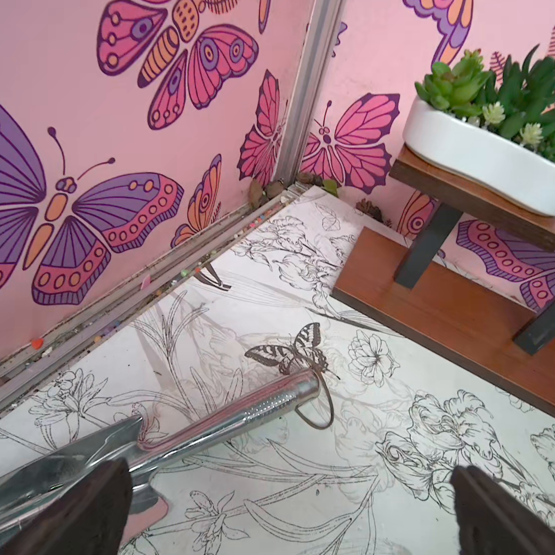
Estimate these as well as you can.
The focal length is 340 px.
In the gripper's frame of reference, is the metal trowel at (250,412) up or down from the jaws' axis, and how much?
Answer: 9.7 centimetres down
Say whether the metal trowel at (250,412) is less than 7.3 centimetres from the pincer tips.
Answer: nope
